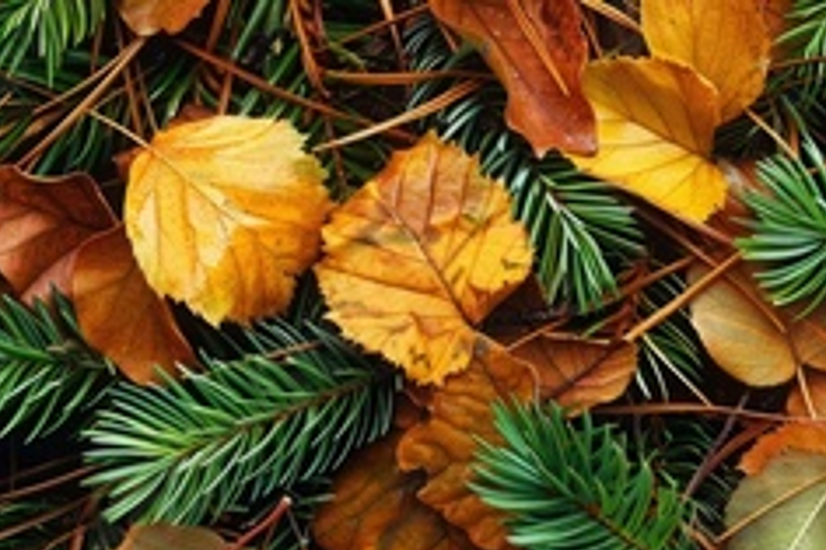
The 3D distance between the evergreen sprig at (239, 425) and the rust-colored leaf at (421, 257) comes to 2.7 inches.
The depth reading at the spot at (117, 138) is 31.1 inches.
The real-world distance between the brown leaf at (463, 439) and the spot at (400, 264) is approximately 2.1 inches.
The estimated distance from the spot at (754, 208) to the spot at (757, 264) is 0.7 inches.
